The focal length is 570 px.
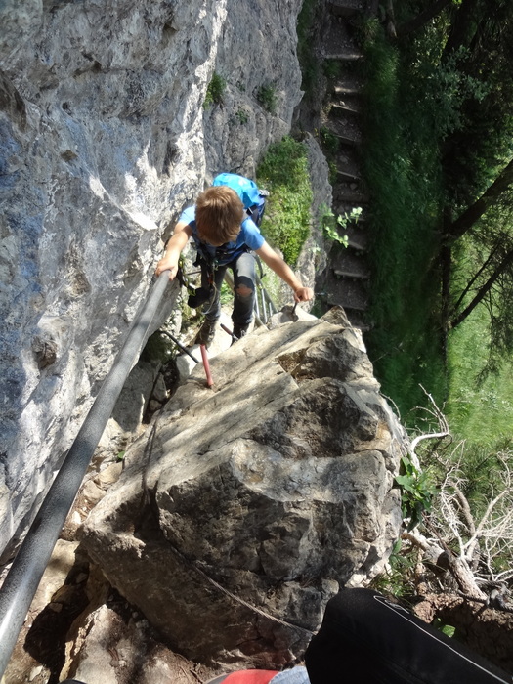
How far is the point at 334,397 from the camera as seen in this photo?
3070mm

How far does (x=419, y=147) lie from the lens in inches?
453

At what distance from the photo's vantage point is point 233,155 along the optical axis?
22.3ft

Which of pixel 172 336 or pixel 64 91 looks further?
pixel 172 336

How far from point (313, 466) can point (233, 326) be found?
2.81 m

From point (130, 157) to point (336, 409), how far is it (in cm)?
188

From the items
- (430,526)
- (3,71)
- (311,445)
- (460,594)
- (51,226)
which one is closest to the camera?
(3,71)

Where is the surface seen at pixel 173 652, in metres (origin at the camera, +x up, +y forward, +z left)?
(-1.52, 2.77, 0.41)

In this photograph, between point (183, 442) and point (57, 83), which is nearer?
point (57, 83)

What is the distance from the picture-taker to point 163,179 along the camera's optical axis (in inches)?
154

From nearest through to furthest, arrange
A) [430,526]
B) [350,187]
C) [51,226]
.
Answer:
[51,226]
[430,526]
[350,187]

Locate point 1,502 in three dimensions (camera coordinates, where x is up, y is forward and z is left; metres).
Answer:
(-0.63, 2.21, 1.00)

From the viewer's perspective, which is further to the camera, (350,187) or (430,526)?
(350,187)

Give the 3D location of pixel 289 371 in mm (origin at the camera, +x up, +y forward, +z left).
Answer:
(-192, 3652, -214)

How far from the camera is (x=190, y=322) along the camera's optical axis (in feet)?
18.0

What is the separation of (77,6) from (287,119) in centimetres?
650

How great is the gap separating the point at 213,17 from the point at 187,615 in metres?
4.22

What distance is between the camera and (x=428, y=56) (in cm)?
1168

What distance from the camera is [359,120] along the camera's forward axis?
11.4 meters

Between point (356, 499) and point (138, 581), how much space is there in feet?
3.82

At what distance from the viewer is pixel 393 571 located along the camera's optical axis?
4027mm

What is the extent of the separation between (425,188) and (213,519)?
10.5 metres

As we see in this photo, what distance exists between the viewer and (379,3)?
11.4m
